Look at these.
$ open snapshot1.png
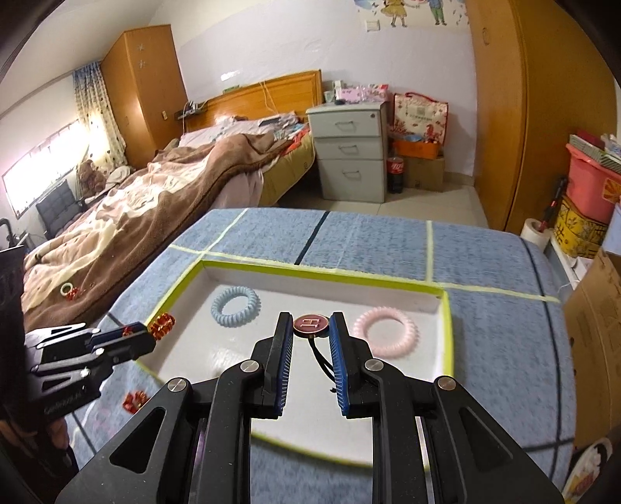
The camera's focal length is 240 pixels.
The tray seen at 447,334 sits 15.6 centimetres from the camera.
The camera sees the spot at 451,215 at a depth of 114.8 centimetres.
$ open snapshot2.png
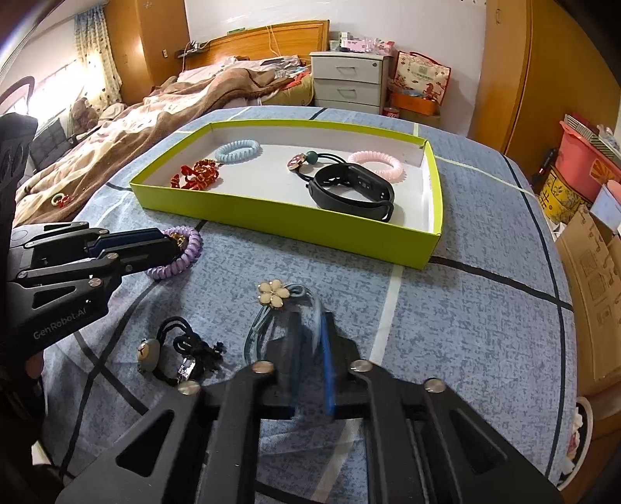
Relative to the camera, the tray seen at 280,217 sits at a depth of 15.0 centimetres.
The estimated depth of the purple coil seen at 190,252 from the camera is 15.8 centimetres.
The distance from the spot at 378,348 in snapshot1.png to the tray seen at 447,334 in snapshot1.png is 5.8 centimetres.
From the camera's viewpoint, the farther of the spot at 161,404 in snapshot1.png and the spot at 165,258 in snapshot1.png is the spot at 165,258 in snapshot1.png.
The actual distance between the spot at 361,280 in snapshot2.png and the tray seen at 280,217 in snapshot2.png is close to 6.4 centimetres.
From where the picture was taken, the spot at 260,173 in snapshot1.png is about 93.7 centimetres away.
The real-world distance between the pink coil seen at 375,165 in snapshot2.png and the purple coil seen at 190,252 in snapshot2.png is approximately 18.7 centimetres.
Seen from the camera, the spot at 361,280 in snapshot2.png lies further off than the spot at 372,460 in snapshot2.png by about 10.2 centimetres.
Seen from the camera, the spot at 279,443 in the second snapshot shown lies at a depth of 8.8 centimetres.
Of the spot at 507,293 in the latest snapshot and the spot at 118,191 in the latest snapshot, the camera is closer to the spot at 507,293 in the latest snapshot.
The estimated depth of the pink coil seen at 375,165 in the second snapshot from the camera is 22.1 centimetres.
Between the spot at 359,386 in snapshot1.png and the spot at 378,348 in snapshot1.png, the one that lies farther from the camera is the spot at 378,348 in snapshot1.png.
